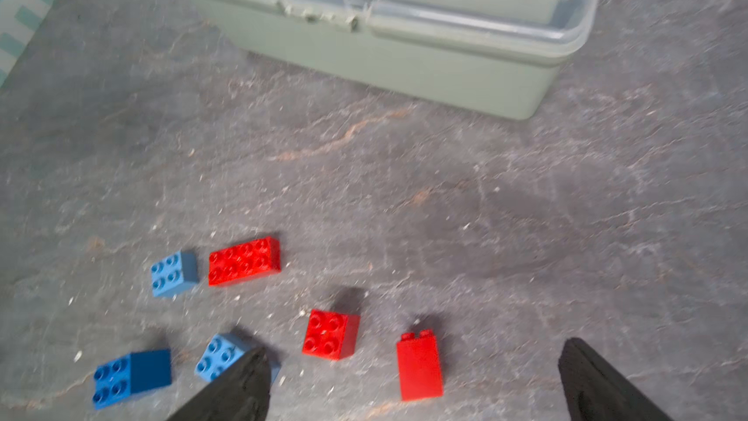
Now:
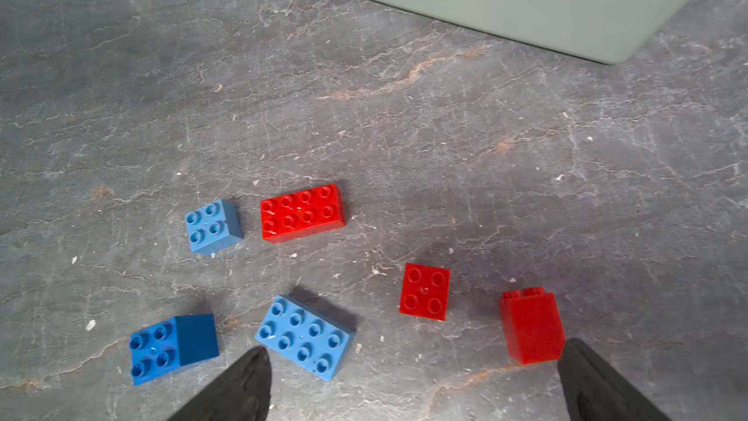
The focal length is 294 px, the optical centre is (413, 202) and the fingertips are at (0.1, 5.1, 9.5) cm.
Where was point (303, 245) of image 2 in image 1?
[246, 289]
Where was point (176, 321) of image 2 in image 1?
[130, 356]
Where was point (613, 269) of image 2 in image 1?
[507, 312]
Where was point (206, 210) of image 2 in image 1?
[167, 261]
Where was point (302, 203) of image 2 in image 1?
[241, 254]
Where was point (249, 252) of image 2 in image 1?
[202, 295]
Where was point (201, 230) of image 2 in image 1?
[162, 278]
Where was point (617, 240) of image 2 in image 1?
[513, 284]
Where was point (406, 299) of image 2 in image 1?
[306, 342]
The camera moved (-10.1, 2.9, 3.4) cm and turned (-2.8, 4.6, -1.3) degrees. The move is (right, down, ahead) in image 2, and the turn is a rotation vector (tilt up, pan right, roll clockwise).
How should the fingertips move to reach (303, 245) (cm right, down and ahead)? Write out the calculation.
In image 1: (246, 289)
Lens distortion: small
With the camera's turn undone = (246, 289) rotated by (2.8, -4.6, 1.3) degrees = (214, 273)
Parallax in x = 214 - 303 = -89 px
Pixels from centre = 214 - 413 = -199 px
Depth = (focal length * move right - pixels from centre * move ahead) / parallax = (294 * (-10.1) - (-199) * 3.4) / (-89) = (-2969.4 - (-676.6)) / (-89) = -2292.8 / (-89) = 25.8 cm
Right of the camera ≈ -9.6 cm
Down from the camera ≈ 3.5 cm
From the fingertips = (right, down, depth) - fingertips = (-9.6, 3.5, 25.8) - (0.1, 5.1, 9.5) = (-9.7, -1.6, 16.3) cm
Between the fingers? no
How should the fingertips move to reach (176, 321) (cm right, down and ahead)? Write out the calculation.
In image 1: (130, 356)
Lens distortion: small
With the camera's turn undone = (130, 356) rotated by (2.8, -4.6, 1.3) degrees = (85, 343)
Parallax in x = 85 - 176 = -91 px
Pixels from centre = 85 - 413 = -328 px
Depth = (focal length * move right - pixels from centre * move ahead) / parallax = (294 * (-10.1) - (-328) * 3.4) / (-91) = (-2969.4 - (-1115.2)) / (-91) = -1854.2 / (-91) = 20.4 cm
Right of the camera ≈ -16.5 cm
Down from the camera ≈ 7.7 cm
From the fingertips = (right, down, depth) - fingertips = (-16.5, 7.7, 20.4) - (0.1, 5.1, 9.5) = (-16.6, 2.6, 10.9) cm
Between the fingers? no
